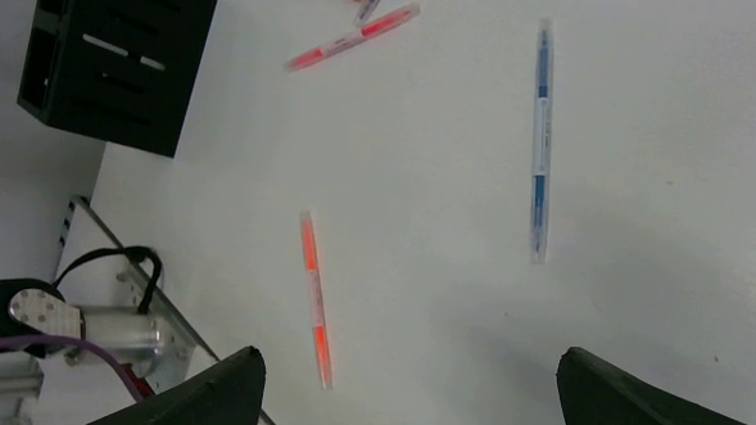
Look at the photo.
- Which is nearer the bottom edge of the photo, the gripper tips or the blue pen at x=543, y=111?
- the gripper tips
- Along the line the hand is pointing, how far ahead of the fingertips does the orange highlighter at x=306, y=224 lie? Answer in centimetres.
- 24.9 cm
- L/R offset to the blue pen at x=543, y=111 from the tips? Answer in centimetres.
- 8.1 cm right
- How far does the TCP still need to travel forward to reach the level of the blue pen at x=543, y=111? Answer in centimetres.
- 20.3 cm
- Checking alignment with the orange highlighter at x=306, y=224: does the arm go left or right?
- left
